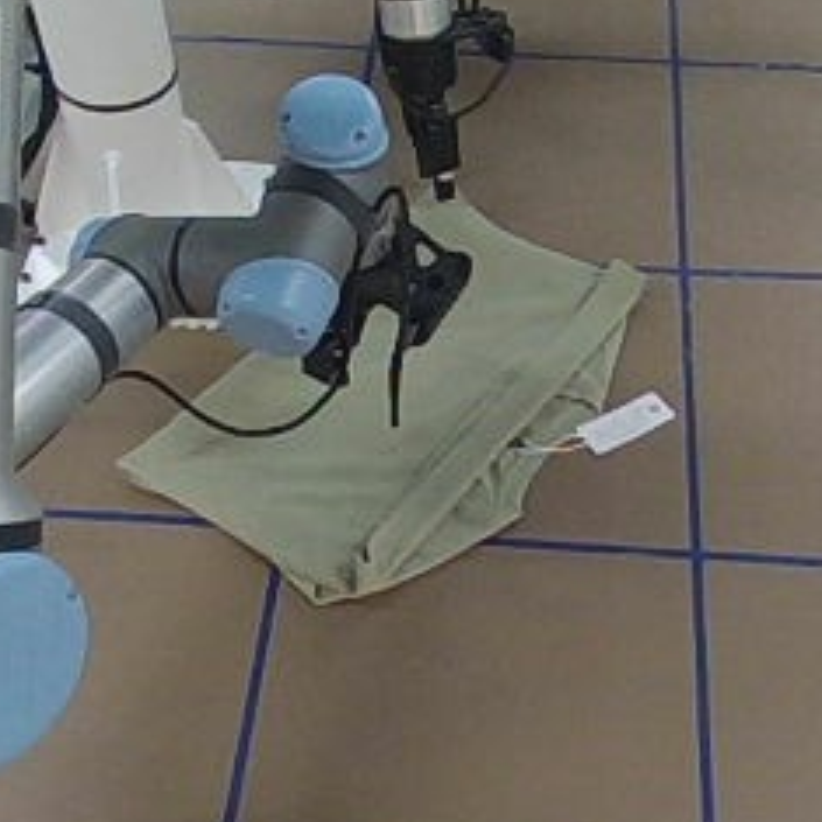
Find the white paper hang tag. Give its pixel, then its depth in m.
(627, 421), 1.328 m
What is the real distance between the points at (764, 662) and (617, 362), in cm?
38.4
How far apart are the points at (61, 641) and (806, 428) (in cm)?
88.5
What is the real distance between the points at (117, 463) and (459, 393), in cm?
35.5
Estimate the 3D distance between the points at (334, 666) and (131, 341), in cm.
36.7
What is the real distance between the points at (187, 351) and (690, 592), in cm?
59.8
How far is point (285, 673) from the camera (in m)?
1.155
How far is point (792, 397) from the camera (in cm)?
135.0
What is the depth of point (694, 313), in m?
1.422
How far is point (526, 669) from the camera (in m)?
1.159
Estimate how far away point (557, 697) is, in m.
1.146
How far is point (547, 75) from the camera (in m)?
1.684
